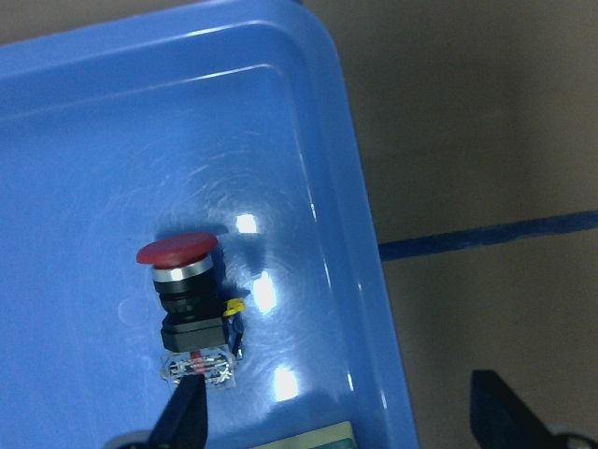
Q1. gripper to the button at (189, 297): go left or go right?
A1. Left, no doubt.

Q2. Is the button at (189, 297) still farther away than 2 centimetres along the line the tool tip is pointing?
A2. Yes

